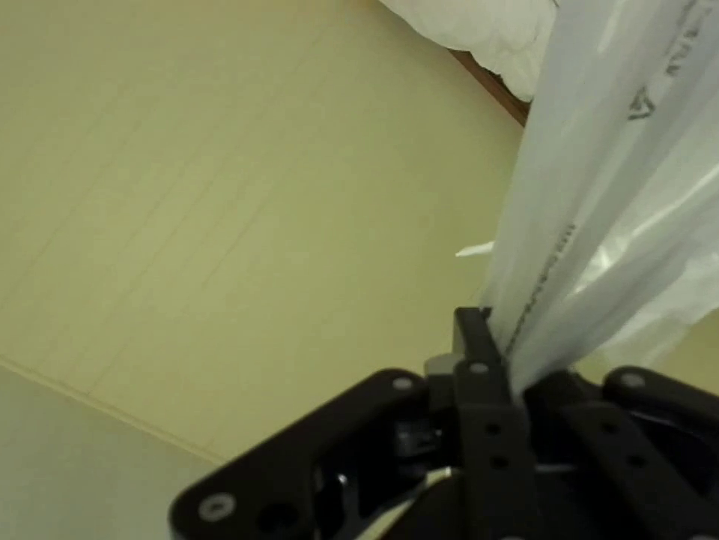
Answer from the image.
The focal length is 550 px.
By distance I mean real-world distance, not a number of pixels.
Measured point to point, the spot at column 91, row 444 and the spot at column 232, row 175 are 0.79 meters apart.
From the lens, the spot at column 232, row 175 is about 1.56 meters away.
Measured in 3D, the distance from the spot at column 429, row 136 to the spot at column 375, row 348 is 0.70 meters.
